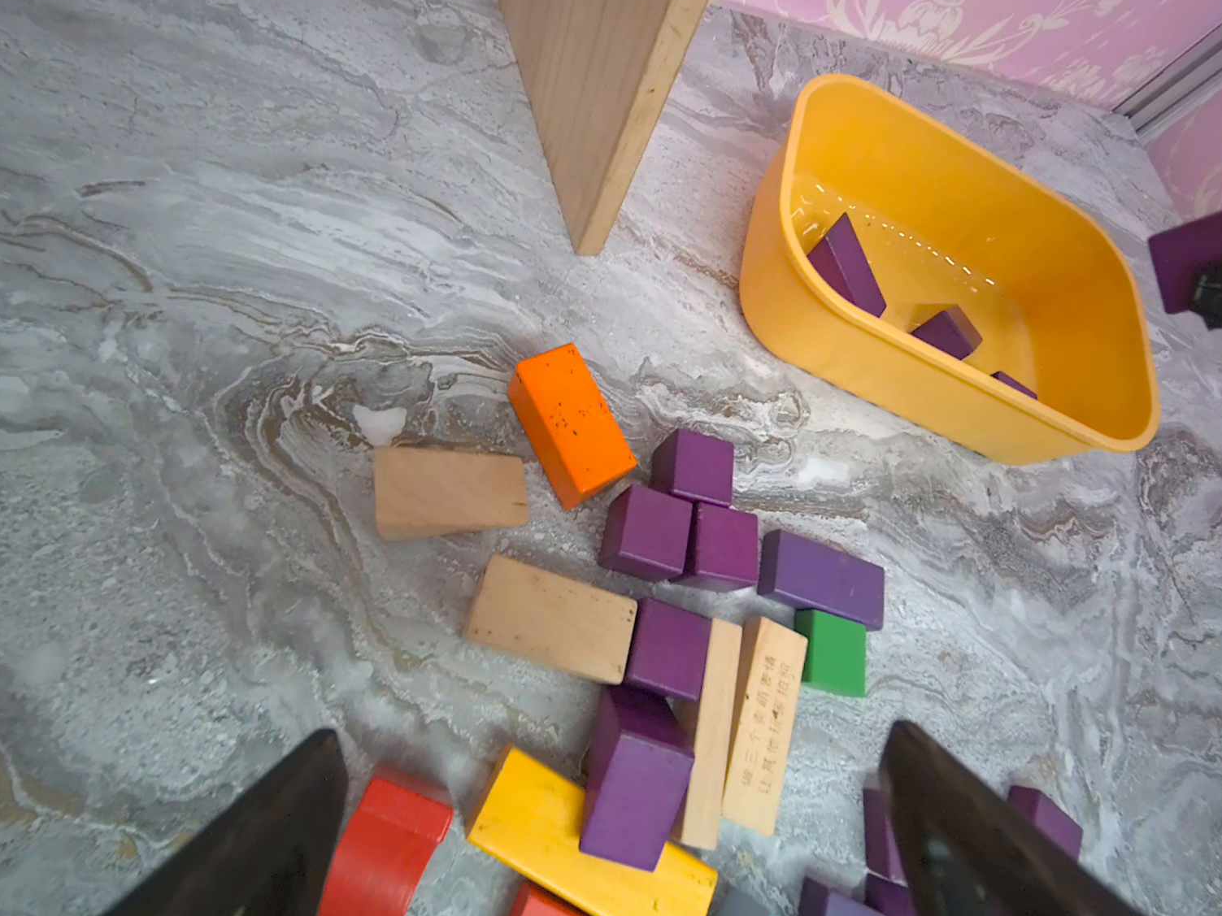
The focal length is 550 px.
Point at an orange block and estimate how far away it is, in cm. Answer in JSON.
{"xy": [586, 457], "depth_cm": 22.7}
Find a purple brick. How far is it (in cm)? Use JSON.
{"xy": [641, 751], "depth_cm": 19.0}
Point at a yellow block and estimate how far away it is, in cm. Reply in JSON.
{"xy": [532, 809], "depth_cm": 19.2}
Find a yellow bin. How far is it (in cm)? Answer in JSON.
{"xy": [971, 236], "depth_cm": 37.2}
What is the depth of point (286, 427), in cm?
22.2
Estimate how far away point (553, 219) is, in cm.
29.9
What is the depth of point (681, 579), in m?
0.242
